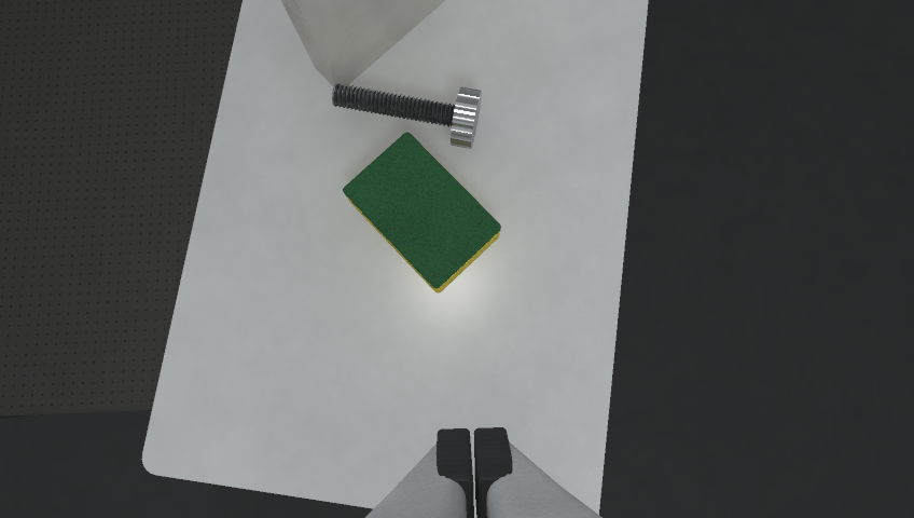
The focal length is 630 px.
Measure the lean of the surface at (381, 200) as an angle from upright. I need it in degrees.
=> 90 degrees
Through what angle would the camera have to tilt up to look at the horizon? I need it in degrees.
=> 79 degrees
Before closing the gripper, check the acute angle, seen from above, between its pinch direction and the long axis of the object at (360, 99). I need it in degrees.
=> 13 degrees
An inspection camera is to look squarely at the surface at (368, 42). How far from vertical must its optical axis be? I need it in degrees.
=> 90 degrees
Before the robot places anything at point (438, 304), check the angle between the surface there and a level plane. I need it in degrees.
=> 0 degrees
